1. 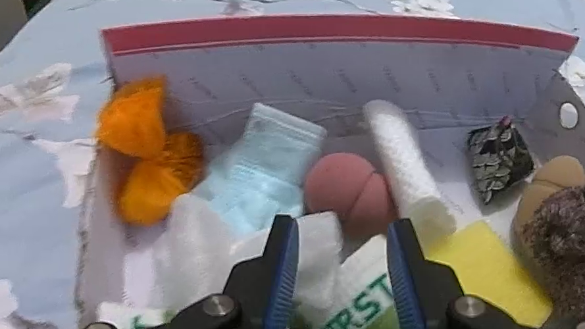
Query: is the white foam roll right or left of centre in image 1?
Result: Right
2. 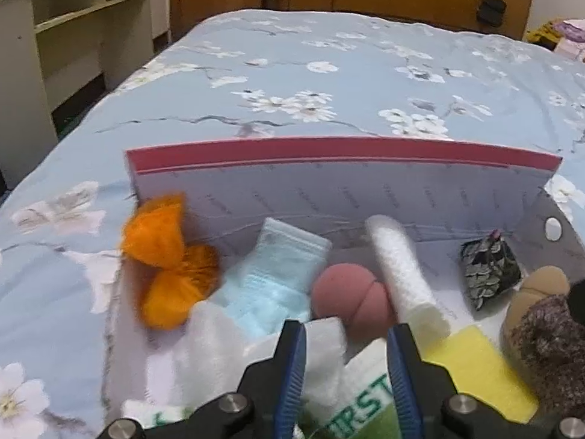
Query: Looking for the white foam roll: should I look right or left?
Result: Right
